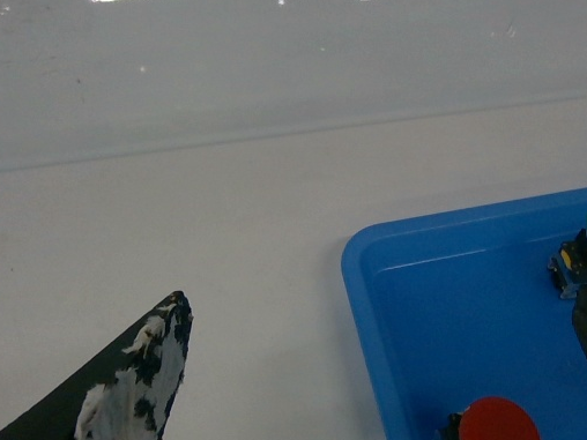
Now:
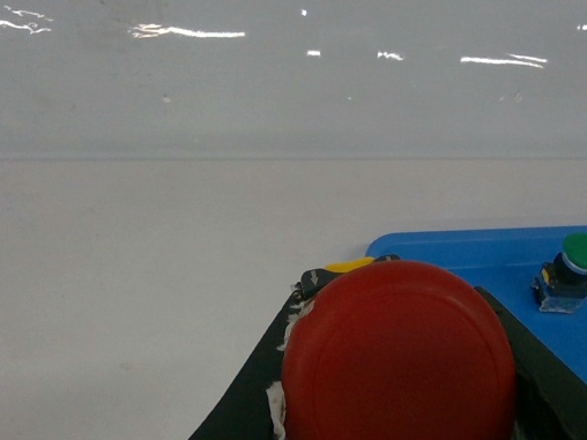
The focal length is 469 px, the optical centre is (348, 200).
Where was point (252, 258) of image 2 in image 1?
[207, 273]
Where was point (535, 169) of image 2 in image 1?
[538, 116]
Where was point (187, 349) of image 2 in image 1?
hidden
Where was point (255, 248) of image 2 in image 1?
[210, 260]
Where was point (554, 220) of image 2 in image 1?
[566, 177]
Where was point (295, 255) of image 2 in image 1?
[259, 263]
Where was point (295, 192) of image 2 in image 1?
[254, 181]
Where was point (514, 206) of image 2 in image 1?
[518, 165]
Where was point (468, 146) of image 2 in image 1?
[457, 97]
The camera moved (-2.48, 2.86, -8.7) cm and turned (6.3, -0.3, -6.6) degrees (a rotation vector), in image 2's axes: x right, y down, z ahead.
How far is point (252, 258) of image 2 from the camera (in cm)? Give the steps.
Same point in image 1: (207, 273)
Lens distortion: small
Without the rotation = (207, 273) rotated by (-6.3, 0.3, 6.6) degrees = (196, 310)
Disparity in x = 196 - 252 = -56 px
Pixels from centre = 196 - 348 = -152 px
Depth = (focal length × move right - pixels from centre × move ahead) / disparity = (469 × (-2.48) - (-152) × (-8.7)) / (-56) = (-1163.12 - 1322.4) / (-56) = -2485.52 / (-56) = 44.4 cm
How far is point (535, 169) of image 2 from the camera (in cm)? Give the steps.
Same point in image 1: (538, 116)
Lens distortion: small
Without the rotation = (538, 116) rotated by (-6.3, 0.3, 6.6) degrees = (544, 190)
Disparity in y = 190 - 169 = 21 px
Pixels from centre = 190 - 200 = -10 px
Depth = (focal length × move down - pixels from centre × move ahead) / disparity = (469 × 2.86 - (-10) × (-8.7)) / 21 = (1341.34 - 87) / 21 = 1254.34 / 21 = 59.7 cm
